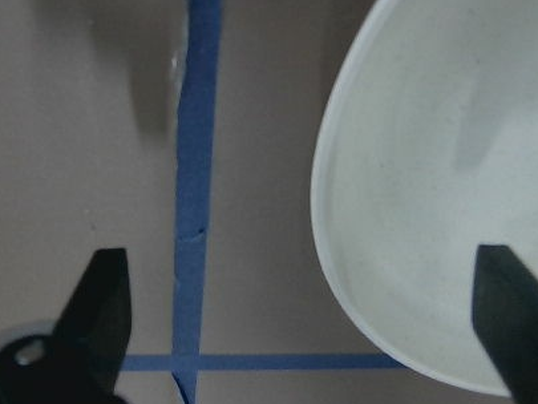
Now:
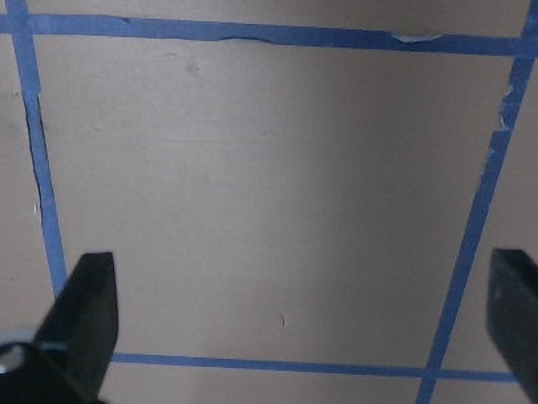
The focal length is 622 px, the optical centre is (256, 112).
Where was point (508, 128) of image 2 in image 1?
out of view
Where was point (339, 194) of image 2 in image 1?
out of view
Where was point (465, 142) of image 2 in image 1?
out of view
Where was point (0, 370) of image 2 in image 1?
on the gripper
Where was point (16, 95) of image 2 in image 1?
out of view
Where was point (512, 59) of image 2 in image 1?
out of view
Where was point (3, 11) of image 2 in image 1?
out of view
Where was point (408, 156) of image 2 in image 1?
out of view
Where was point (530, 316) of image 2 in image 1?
on the gripper
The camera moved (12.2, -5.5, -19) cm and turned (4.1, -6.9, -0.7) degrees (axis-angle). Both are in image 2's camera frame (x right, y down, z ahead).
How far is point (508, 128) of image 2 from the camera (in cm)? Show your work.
In image 1: out of view, so can't triangulate
Estimated depth ≈ 31.4 cm
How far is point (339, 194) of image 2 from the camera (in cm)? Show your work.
In image 1: out of view, so can't triangulate
Estimated depth ≈ 33.7 cm
